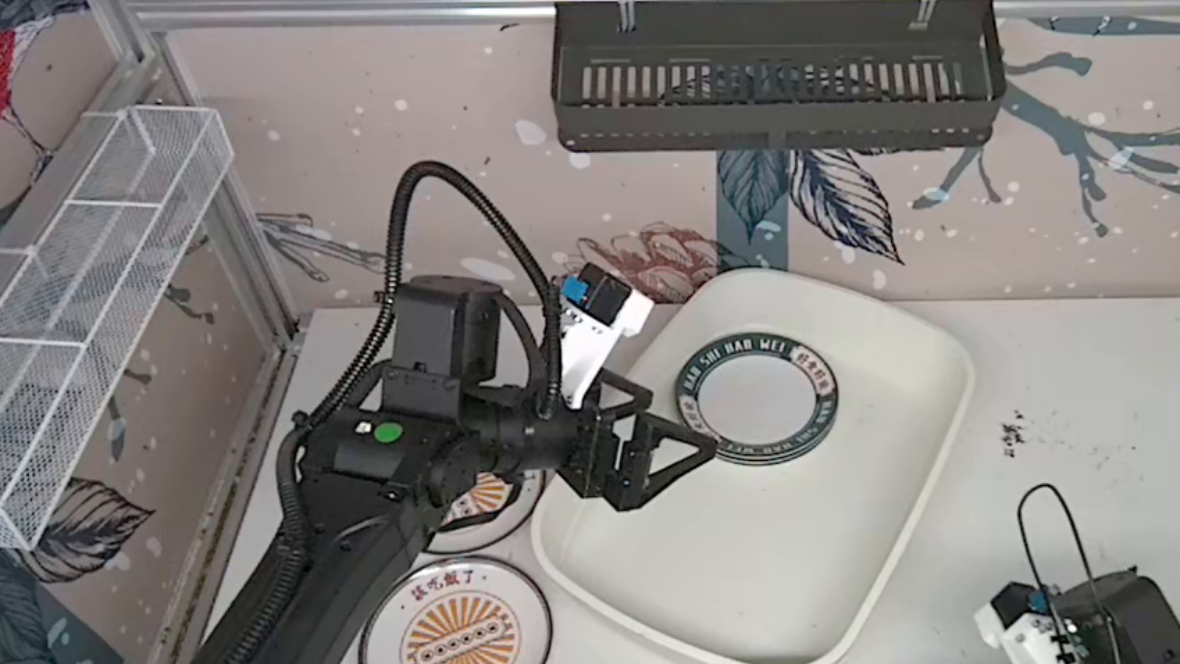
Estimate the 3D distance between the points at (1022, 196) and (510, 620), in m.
0.732
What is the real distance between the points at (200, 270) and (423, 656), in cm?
52.7
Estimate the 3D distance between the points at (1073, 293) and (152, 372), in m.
1.049
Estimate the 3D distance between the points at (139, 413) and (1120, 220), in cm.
108.2
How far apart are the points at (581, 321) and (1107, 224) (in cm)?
77.2
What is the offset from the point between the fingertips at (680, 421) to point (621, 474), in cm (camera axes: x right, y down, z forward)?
-3.6, 3.3, -8.7
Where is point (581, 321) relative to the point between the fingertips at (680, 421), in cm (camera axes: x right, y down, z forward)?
-6.3, -6.8, -8.9
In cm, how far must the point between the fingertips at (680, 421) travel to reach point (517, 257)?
17.6
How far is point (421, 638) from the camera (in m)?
0.962
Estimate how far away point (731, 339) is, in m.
1.165
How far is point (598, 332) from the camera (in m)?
0.680
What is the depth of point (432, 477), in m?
0.570
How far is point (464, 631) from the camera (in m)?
0.965
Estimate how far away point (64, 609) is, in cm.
88.2
